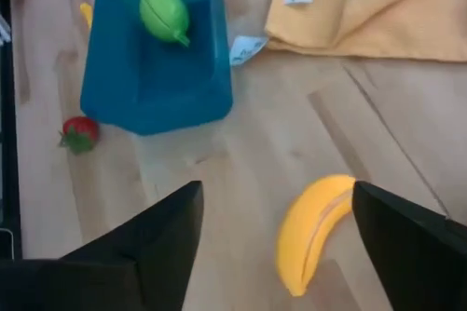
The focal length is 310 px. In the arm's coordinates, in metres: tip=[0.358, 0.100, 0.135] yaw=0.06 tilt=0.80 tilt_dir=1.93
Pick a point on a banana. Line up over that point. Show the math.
Banana: at (309, 232)
Spot straight below the gripper: (320, 229)
Gap right in the picture ≈ -0.008 m
Gap up in the picture ≈ -0.003 m
Picture right, in the arm's axes = (cos(yaw), sin(yaw)) = (cos(0.06), sin(0.06)) = (0.998, 0.060)
Picture up, in the arm's axes = (-sin(yaw), cos(yaw)) = (-0.060, 0.998)
Move = gap right · picture right + gap up · picture up = -0.008 · (0.998, 0.060) + (-0.003) · (-0.060, 0.998) = (-0.008, -0.003) m
Target = tip + move = (0.358, 0.100) + (-0.008, -0.003) = (0.350, 0.097) m
Distance to move = √((-0.008)² + (-0.003)²) = 0.009 m
Lined up already (within 0.02 m)? 0.009 < 0.02, so yes
